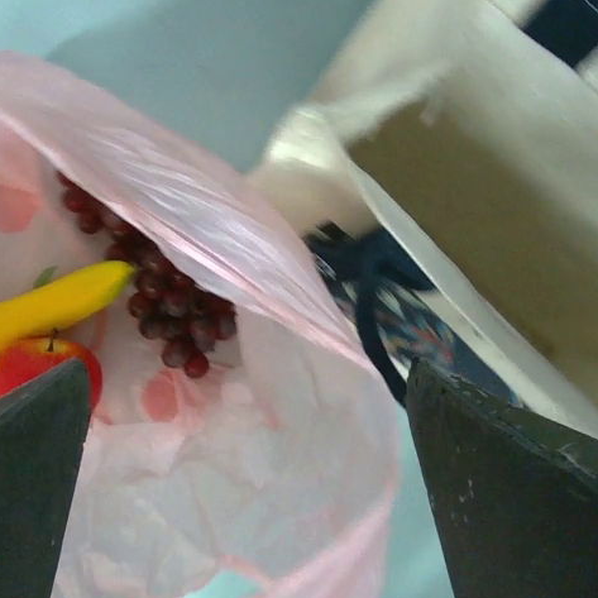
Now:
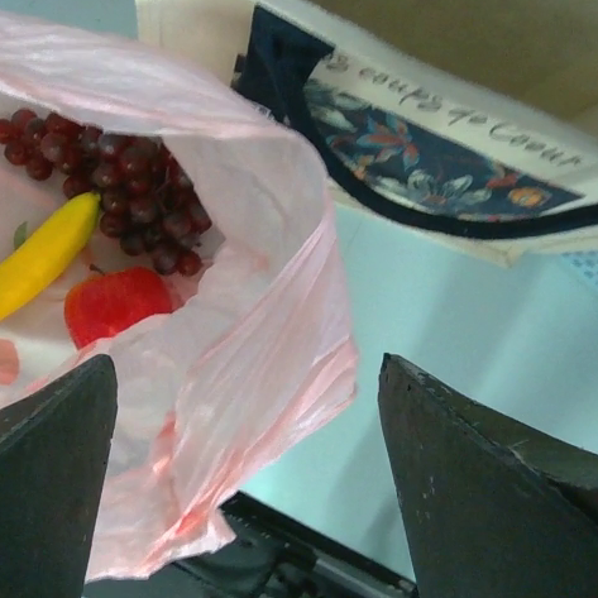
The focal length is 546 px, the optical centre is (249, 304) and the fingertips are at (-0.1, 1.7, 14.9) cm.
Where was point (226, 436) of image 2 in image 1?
out of view
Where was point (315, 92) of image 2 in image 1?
[387, 281]
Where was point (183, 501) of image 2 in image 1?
out of view
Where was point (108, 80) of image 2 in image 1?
[217, 236]
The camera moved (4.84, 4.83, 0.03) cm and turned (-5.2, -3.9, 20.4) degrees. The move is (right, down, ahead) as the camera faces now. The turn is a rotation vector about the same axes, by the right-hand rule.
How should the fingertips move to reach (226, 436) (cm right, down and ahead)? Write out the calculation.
Match in image 1: out of view, so can't triangulate
Estimated depth ≈ 19.1 cm
Right of the camera = (x - centre x) * depth / focal length = (226 - 249) * 19.1 / 546 = -0.8 cm
Down from the camera = (y - centre y) * depth / focal length = (436 - 304) * 19.1 / 546 = 4.6 cm
Offset = (right, down, depth) - fingertips = (-0.8, 4.6, 19.1) - (-0.1, 1.7, 14.9) = (-0.7, 2.9, 4.2) cm
Is that point where the fingertips would close? no
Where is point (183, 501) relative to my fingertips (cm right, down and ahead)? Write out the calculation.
Match in image 1: out of view, so can't triangulate
Estimated depth ≈ 19.1 cm
Right of the camera = (x - centre x) * depth / focal length = (183 - 249) * 19.1 / 546 = -2.3 cm
Down from the camera = (y - centre y) * depth / focal length = (501 - 304) * 19.1 / 546 = 6.9 cm
Offset = (right, down, depth) - fingertips = (-2.3, 6.9, 19.1) - (-0.1, 1.7, 14.9) = (-2.2, 5.2, 4.2) cm
Is that point where the fingertips would close? no
